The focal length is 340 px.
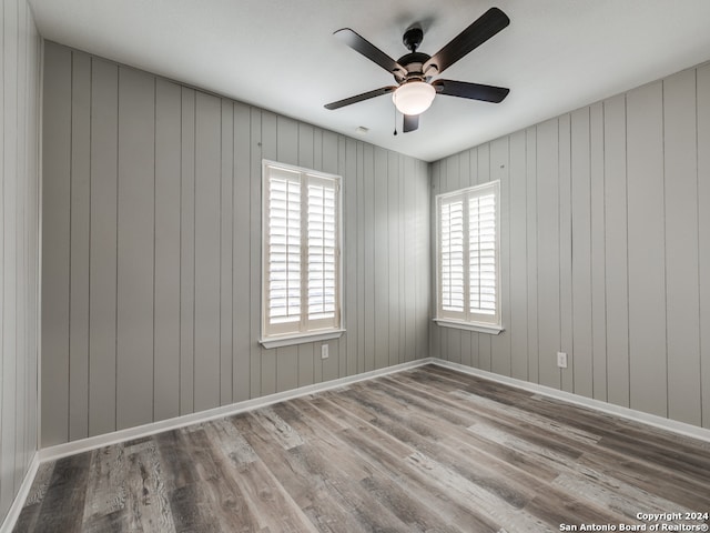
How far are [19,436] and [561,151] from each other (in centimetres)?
446

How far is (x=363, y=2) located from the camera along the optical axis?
6.28 ft

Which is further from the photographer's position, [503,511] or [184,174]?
[184,174]

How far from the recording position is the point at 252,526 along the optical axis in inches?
63.0

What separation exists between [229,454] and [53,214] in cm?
196

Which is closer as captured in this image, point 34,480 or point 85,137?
point 34,480

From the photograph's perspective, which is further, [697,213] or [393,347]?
[393,347]

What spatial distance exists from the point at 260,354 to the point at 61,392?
4.50 ft

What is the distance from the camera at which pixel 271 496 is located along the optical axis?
5.96 ft

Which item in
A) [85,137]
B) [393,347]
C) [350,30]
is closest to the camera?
[350,30]

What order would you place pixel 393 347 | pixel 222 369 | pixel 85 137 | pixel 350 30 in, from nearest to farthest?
pixel 350 30 → pixel 85 137 → pixel 222 369 → pixel 393 347

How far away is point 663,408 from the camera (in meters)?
2.60

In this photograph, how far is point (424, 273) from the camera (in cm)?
447

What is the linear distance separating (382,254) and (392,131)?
1.37 m

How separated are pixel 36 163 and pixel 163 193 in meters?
0.73

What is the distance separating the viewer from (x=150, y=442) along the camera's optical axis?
2391mm

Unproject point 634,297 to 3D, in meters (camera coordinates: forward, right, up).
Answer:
(2.77, 2.30, -0.25)

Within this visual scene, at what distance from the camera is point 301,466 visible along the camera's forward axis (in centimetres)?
210

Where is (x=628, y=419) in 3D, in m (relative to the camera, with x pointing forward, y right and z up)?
(2.74, 2.23, -1.24)

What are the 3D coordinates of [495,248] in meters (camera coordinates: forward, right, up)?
(3.77, 1.58, 0.21)

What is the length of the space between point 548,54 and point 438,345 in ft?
10.7

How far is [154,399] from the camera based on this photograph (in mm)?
2541

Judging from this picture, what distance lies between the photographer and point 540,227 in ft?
11.1
